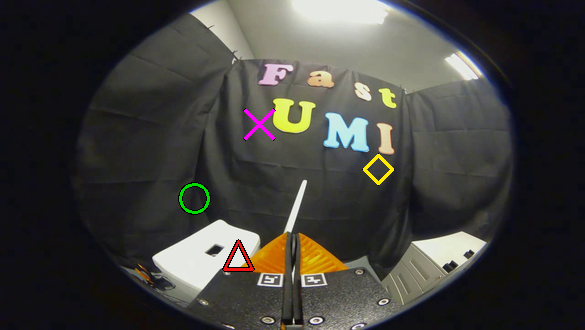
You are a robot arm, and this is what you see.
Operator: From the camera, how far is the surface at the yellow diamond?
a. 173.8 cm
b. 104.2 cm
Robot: b
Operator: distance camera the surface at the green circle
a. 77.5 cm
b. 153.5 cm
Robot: a
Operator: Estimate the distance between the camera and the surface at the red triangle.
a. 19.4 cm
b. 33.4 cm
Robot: b
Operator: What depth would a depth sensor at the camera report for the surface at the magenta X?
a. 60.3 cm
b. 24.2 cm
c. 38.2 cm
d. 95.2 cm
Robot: d
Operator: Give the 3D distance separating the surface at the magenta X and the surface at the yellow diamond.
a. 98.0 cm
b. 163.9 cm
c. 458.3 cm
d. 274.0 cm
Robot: a
